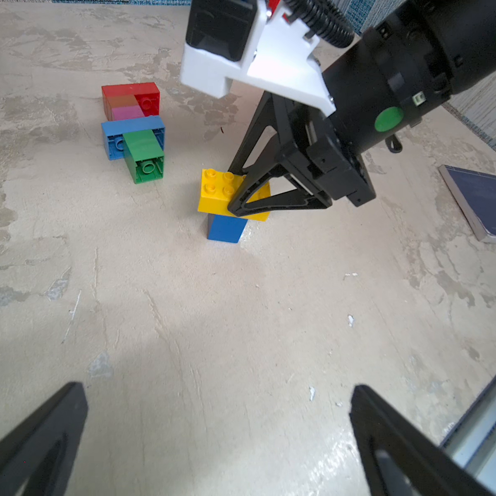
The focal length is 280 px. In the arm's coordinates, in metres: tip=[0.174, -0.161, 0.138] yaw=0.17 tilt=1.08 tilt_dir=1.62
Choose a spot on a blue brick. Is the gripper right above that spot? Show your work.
Blue brick: pixel (227, 228)
Where the gripper would land: (184, 421)
Offset right in the image ≈ 0.028 m
Offset up in the image ≈ 0.146 m
Image right, in the arm's axes = (cos(yaw), sin(yaw)) = (cos(0.17), sin(0.17)) = (0.986, 0.169)
Image up, in the arm's axes = (-sin(yaw), cos(yaw)) = (-0.169, 0.986)
Move = offset right × image right + offset up × image up = 0.028 × (0.986, 0.169) + 0.146 × (-0.169, 0.986) = (0.003, 0.149) m
New position = tip + move = (0.174, -0.161) + (0.003, 0.149) = (0.177, -0.012) m
Length of the move = √(0.003² + 0.149²) = 0.149 m
Lined up (within 0.02 m)? 0.149 ≥ 0.02, so no
